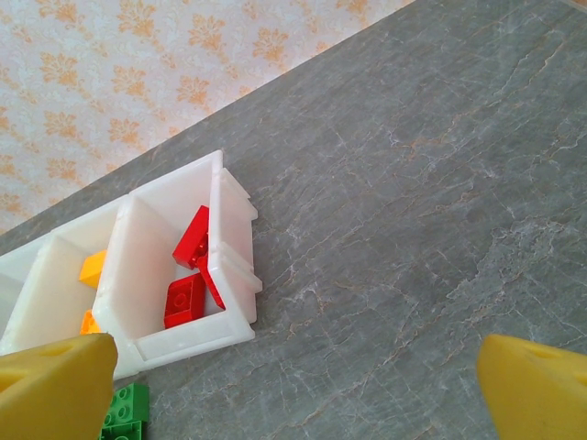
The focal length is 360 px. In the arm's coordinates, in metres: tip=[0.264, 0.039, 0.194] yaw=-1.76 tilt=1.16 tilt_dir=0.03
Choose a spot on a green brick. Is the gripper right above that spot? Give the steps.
Green brick: at (124, 413)
Where the gripper would land: (429, 432)
Gap right in the image ≈ -0.249 m
Gap up in the image ≈ 0.024 m
Image right, in the arm's axes = (cos(yaw), sin(yaw)) = (cos(-1.76), sin(-1.76)) = (-0.188, -0.982)
Image up, in the arm's axes = (-sin(yaw), cos(yaw)) = (0.982, -0.188)
Move = gap right × image right + gap up × image up = -0.249 × (-0.188, -0.982) + 0.024 × (0.982, -0.188) = (0.070, 0.240) m
Goal = tip + move = (0.264, 0.039) + (0.070, 0.240) = (0.334, 0.279) m
Distance to move = √(0.070² + 0.240²) = 0.250 m
Lined up (within 0.02 m)? 0.250 ≥ 0.02, so no
